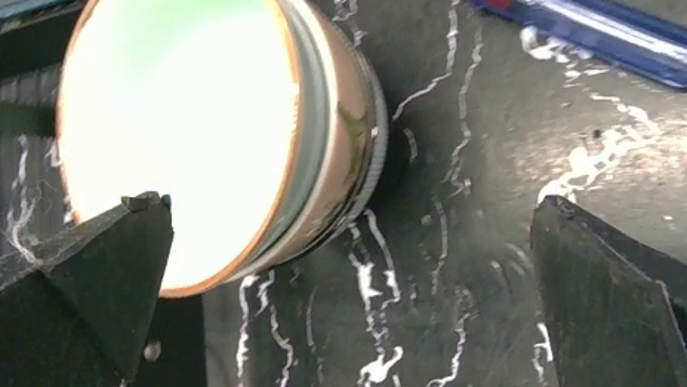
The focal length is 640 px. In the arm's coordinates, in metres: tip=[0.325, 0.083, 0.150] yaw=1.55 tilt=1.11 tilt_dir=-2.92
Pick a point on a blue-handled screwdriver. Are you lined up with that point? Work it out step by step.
Blue-handled screwdriver: pixel (634, 39)
Going straight down, the gripper lands at: (500, 226)
Error right in the picture ≈ 0.060 m
Error up in the picture ≈ 0.068 m
Picture right, in the arm's axes = (cos(yaw), sin(yaw)) = (cos(1.55), sin(1.55)) = (0.021, 1.000)
Picture up, in the arm's axes = (-sin(yaw), cos(yaw)) = (-1.000, 0.021)
Move = error right × picture right + error up × picture up = 0.060 × (0.021, 1.000) + 0.068 × (-1.000, 0.021) = (-0.067, 0.061) m
Target = tip + move = (0.325, 0.083) + (-0.067, 0.061) = (0.258, 0.144) m
Distance to move = √((-0.067)² + 0.061²) = 0.091 m
Lined up (within 0.02 m)? 0.091 ≥ 0.02, so no
